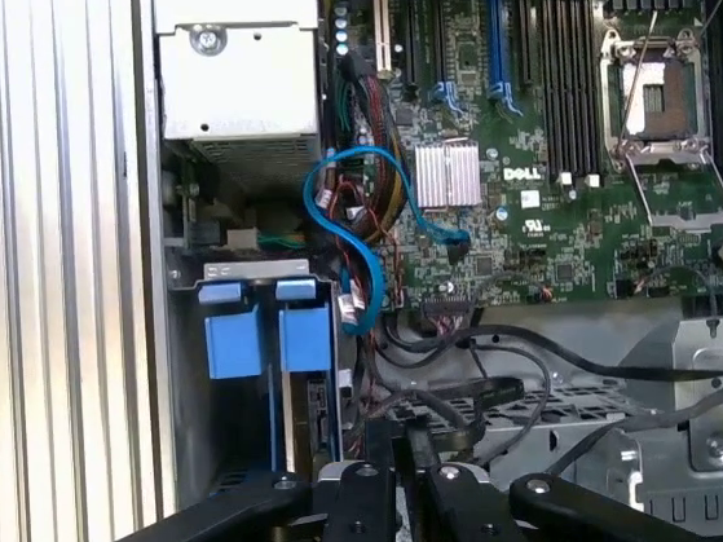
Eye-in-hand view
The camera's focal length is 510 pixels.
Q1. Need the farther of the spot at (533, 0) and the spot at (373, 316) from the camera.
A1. It's the spot at (533, 0).

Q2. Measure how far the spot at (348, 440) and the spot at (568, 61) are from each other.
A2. I get 303 mm.

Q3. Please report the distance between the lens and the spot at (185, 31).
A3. Approximately 206 mm.

